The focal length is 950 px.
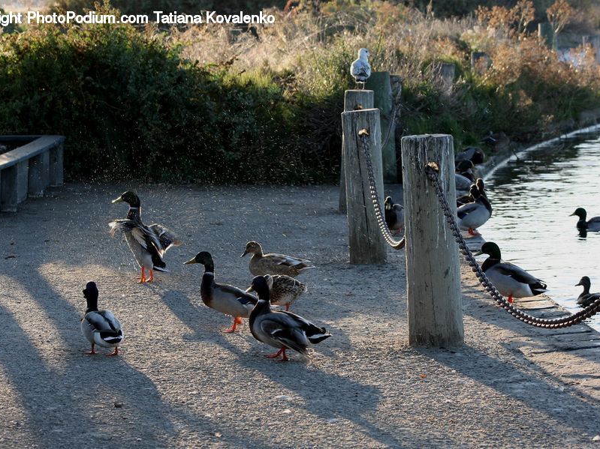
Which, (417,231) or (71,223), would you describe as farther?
(71,223)

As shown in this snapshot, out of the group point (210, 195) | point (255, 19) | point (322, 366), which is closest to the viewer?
point (322, 366)

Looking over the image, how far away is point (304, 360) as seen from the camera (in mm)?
6172

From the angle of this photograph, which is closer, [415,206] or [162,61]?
[415,206]

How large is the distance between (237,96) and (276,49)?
468 cm

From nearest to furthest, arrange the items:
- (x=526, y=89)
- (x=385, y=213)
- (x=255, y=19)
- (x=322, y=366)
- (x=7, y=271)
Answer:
(x=322, y=366) → (x=7, y=271) → (x=385, y=213) → (x=526, y=89) → (x=255, y=19)

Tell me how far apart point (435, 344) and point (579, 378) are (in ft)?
3.21

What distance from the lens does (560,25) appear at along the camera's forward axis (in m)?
30.8

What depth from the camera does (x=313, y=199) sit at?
1350 centimetres

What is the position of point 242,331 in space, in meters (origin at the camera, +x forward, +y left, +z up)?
(6.98, 0.42, -0.79)

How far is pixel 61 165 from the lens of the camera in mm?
14375

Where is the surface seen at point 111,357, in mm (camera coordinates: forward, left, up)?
(6217, 1229, -871)

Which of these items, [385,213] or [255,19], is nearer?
[385,213]

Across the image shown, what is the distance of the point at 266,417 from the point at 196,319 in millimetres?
2338

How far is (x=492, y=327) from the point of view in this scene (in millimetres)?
6928

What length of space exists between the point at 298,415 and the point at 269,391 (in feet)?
1.53

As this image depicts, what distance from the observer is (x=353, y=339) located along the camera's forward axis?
21.8 feet

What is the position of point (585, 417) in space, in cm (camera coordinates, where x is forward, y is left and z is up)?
(499, -149, -101)

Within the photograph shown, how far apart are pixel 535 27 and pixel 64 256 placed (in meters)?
41.9

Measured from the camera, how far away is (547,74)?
78.2ft

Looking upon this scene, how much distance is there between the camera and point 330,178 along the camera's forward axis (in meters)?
15.2

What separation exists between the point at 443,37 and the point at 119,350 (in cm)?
2141

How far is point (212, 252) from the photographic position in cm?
1002
